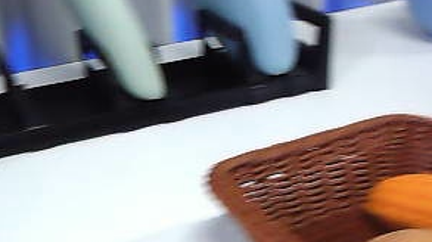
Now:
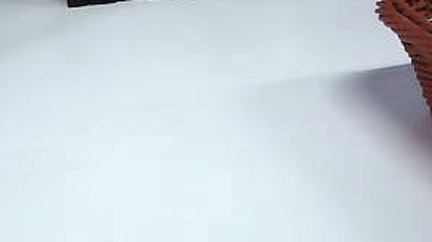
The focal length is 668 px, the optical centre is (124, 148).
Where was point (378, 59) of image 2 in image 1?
hidden
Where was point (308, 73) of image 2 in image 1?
[166, 223]
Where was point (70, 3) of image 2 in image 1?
out of view
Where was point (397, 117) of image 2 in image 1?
out of view
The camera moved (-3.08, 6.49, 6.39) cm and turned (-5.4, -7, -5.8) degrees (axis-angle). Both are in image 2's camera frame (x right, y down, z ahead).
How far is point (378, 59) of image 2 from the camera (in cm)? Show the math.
In image 1: hidden, so can't triangulate
Estimated depth ≈ 45.3 cm
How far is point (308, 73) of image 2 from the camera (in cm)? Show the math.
In image 1: (166, 223)
Lens distortion: small
With the camera's turn undone = (166, 223) rotated by (5.4, 7, 5.8) degrees = (244, 168)
Parallax in y = 168 - 73 = 95 px
Pixels from centre = 168 - 148 = 20 px
Depth = (focal length · move down - pixels from centre · move ahead) / parallax = (668 · 6.49 - 20 · 6.39) / 95 = (4335.32 - 127.8) / 95 = 4207.52 / 95 = 44.3 cm
